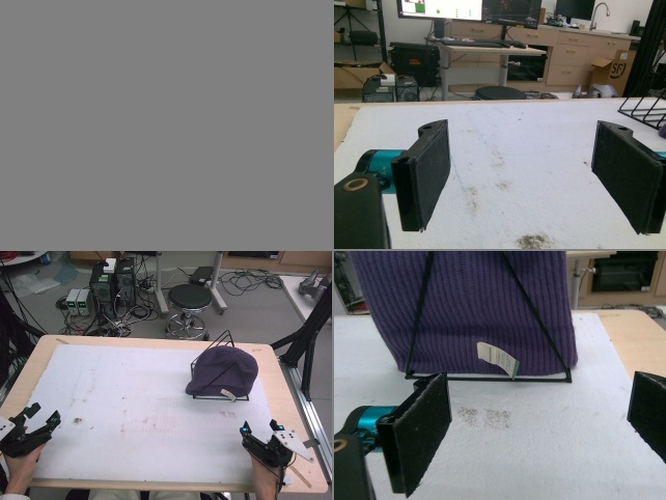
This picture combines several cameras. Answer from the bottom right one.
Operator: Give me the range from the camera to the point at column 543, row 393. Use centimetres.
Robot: Looks like 22.6 centimetres.
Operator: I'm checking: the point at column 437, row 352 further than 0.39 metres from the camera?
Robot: No
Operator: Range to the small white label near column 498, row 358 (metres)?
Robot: It's roughly 0.239 metres from the lens.
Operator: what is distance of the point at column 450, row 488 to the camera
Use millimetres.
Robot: About 153 millimetres from the camera.
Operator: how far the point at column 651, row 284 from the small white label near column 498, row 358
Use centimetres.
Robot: Estimated: 272.2 centimetres.
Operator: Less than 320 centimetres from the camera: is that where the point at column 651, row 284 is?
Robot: Yes
